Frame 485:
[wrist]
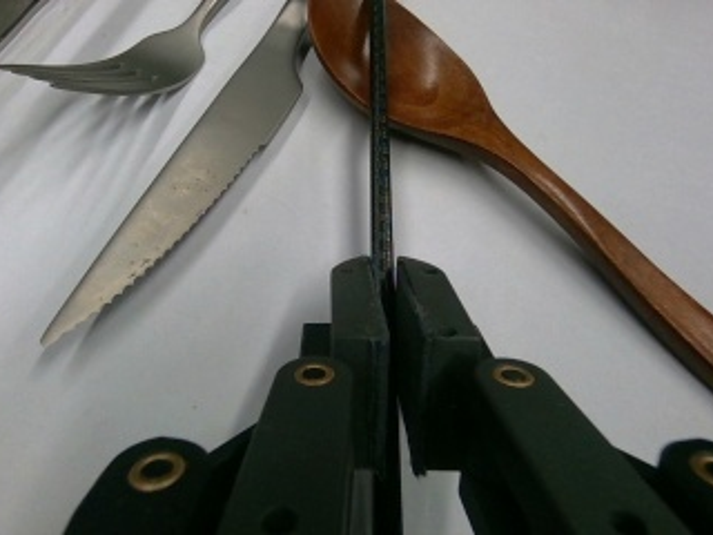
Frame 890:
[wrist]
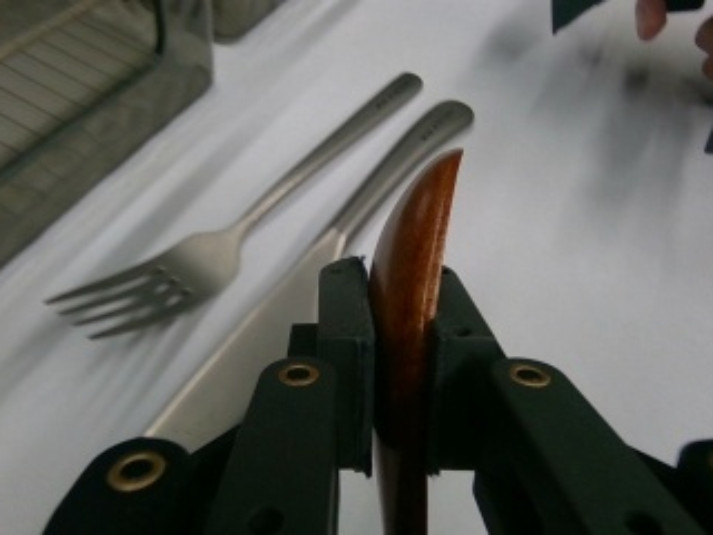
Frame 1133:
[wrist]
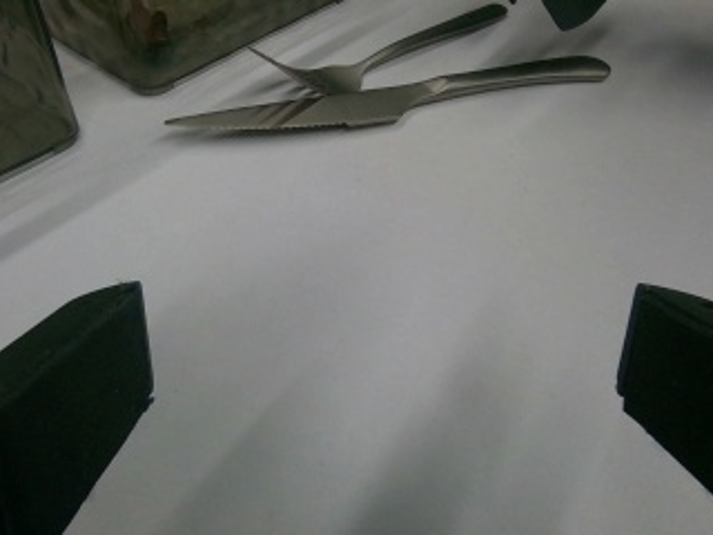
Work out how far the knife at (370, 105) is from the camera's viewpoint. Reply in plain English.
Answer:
Its depth is about 217 millimetres.
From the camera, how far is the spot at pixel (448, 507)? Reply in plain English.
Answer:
The camera is 123 millimetres from the spot at pixel (448, 507).
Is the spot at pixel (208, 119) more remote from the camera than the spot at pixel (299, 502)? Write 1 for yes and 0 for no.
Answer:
1
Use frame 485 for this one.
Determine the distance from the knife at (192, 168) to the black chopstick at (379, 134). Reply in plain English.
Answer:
Approximately 52 millimetres.
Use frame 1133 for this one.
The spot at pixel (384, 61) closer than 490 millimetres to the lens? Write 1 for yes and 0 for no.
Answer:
1
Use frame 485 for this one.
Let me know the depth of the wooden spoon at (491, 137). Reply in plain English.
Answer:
About 131 millimetres.
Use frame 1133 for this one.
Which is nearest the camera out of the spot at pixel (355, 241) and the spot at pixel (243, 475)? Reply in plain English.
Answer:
Should be the spot at pixel (243, 475).
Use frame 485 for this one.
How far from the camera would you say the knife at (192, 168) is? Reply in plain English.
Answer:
It's roughly 129 millimetres from the lens.
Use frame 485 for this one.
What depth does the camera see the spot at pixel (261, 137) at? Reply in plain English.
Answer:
136 millimetres or so.
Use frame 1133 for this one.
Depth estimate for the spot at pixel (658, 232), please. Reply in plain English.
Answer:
That's 200 millimetres.
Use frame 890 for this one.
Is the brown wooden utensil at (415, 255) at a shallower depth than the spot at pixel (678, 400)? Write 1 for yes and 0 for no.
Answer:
1
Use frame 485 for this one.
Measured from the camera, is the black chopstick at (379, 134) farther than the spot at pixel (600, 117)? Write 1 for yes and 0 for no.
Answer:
0
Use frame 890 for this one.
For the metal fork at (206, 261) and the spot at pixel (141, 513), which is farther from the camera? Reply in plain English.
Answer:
The metal fork at (206, 261) is the farther one.
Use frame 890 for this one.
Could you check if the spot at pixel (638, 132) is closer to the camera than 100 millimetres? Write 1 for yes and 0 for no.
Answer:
0
